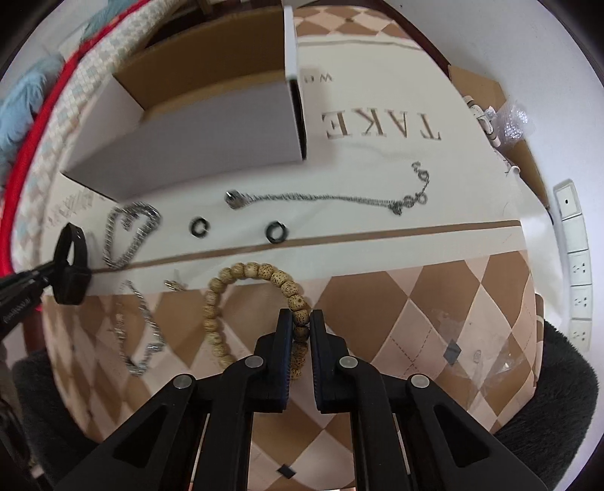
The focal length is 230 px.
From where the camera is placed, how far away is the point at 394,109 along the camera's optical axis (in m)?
0.152

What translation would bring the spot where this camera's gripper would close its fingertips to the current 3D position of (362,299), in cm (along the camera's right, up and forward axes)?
(3.5, 1.1, 0.5)

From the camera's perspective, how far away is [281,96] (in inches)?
3.50

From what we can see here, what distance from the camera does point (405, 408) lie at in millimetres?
57

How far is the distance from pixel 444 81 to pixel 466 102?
32 millimetres

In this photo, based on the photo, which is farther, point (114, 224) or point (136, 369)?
point (114, 224)

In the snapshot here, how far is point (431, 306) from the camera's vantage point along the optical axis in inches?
5.07

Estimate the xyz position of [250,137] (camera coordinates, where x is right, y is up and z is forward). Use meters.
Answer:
(-0.028, 0.068, 0.118)

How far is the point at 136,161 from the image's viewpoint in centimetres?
12.0

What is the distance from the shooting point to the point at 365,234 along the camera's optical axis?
13.9 cm

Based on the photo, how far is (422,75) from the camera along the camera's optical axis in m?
0.158

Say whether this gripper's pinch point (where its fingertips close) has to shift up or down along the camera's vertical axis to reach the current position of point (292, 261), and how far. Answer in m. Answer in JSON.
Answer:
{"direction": "up", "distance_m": 0.034}

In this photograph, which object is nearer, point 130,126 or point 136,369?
point 136,369

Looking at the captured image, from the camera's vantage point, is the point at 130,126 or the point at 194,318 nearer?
the point at 194,318

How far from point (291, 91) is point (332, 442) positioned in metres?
0.206

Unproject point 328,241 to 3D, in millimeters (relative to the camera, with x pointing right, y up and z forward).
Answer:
(17, 9, 141)

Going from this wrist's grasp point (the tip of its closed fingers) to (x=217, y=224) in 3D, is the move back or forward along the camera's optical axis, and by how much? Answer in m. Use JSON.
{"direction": "forward", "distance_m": 0.019}

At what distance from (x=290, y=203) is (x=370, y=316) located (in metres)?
0.086

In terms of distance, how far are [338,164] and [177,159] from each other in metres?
0.109

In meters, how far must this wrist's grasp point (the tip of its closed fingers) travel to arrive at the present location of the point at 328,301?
0.019

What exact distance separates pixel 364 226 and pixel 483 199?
104mm

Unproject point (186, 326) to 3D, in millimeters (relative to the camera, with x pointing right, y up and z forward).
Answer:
(-78, -48, 140)

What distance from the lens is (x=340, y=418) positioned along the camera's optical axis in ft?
0.403

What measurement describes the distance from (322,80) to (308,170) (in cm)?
10.0

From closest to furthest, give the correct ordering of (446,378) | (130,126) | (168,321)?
(446,378)
(168,321)
(130,126)

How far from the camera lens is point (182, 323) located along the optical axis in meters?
0.141

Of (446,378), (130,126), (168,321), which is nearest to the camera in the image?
(446,378)
